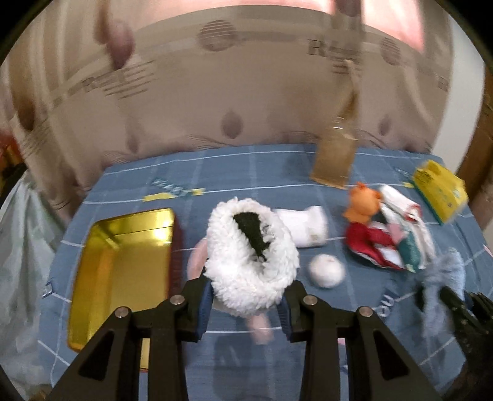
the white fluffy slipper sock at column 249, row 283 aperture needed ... 5.2cm
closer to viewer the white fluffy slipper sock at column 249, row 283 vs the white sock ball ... The white fluffy slipper sock
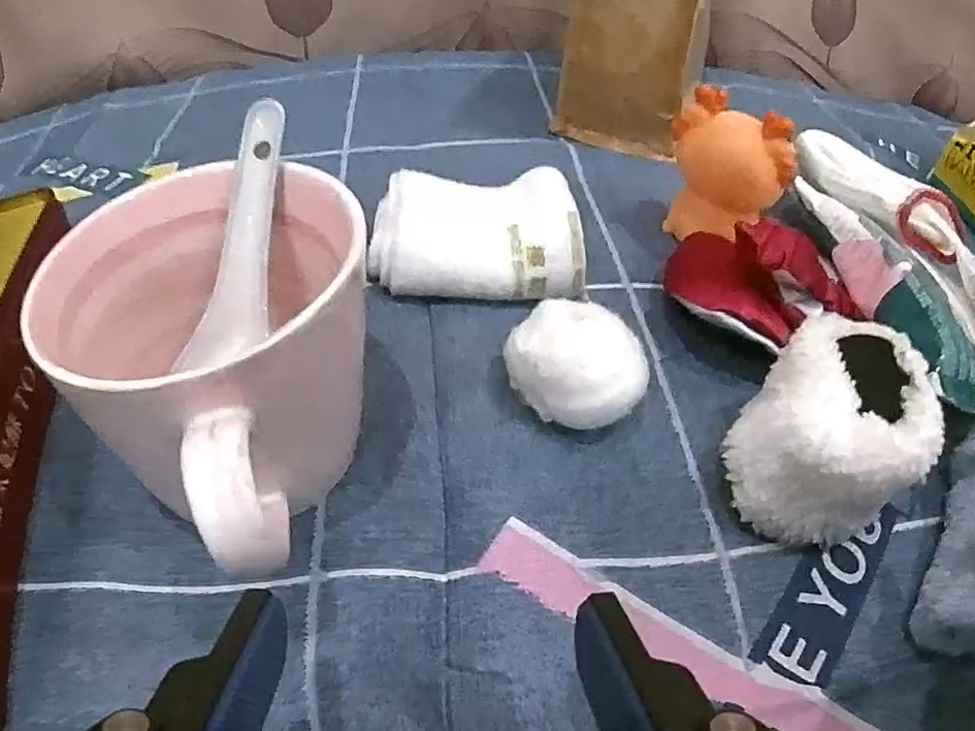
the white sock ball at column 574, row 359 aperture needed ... 4.4cm
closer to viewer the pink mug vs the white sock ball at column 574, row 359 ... The pink mug
